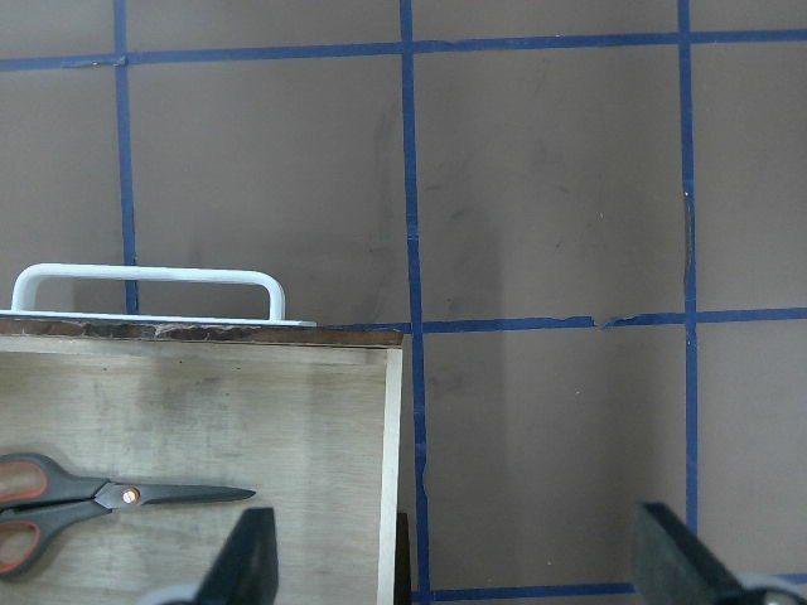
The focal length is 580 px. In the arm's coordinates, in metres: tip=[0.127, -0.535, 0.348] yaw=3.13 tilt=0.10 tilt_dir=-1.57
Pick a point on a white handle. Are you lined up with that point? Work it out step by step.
White handle: pixel (23, 299)
Going straight down, the gripper lands at: (422, 373)
Offset right in the image ~ -0.249 m
Offset up in the image ~ 0.068 m
Image right, in the arm's axes = (cos(yaw), sin(yaw)) = (cos(3.13), sin(3.13)) = (-1.000, 0.012)
Image up, in the arm's axes = (-sin(yaw), cos(yaw)) = (-0.012, -1.000)
Move = offset right * image right + offset up * image up = -0.249 * (-1.000, 0.012) + 0.068 * (-0.012, -1.000) = (0.248, -0.071) m
New position = tip + move = (0.127, -0.535) + (0.248, -0.071) = (0.375, -0.606) m
Length of the move = sqrt(0.248**2 + (-0.071)**2) = 0.258 m
Lined up (within 0.02 m)? 0.258 >= 0.02, so no
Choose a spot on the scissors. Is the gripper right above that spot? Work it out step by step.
Scissors: pixel (43, 498)
Going straight down, the gripper lands at: (422, 373)
Offset right in the image ~ -0.244 m
Offset up in the image ~ -0.058 m
Image right, in the arm's axes = (cos(yaw), sin(yaw)) = (cos(3.13), sin(3.13)) = (-1.000, 0.012)
Image up, in the arm's axes = (-sin(yaw), cos(yaw)) = (-0.012, -1.000)
Move = offset right * image right + offset up * image up = -0.244 * (-1.000, 0.012) + (-0.058) * (-0.012, -1.000) = (0.245, 0.055) m
New position = tip + move = (0.127, -0.535) + (0.245, 0.055) = (0.372, -0.480) m
Length of the move = sqrt(0.245**2 + 0.055**2) = 0.251 m
Lined up (within 0.02 m)? 0.251 >= 0.02, so no
